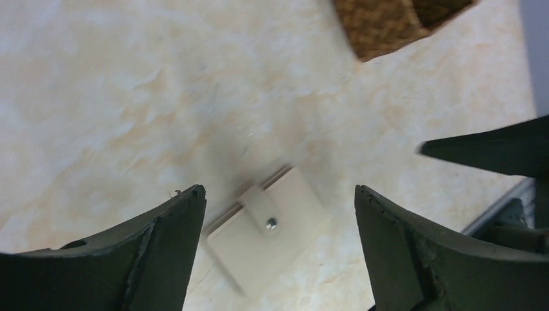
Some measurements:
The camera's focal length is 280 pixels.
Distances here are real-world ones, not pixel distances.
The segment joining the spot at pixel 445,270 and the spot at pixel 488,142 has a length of 138 millimeters.
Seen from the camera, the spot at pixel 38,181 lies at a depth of 185 millimeters.
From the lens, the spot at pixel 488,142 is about 169 millimeters away.
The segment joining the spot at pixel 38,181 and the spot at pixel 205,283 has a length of 145 millimeters.
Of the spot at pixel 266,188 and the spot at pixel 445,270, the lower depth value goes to the spot at pixel 445,270.
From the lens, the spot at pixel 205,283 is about 238 millimeters away.
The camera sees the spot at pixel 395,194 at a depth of 349 millimeters.
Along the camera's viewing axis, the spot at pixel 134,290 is 77 millimeters out.
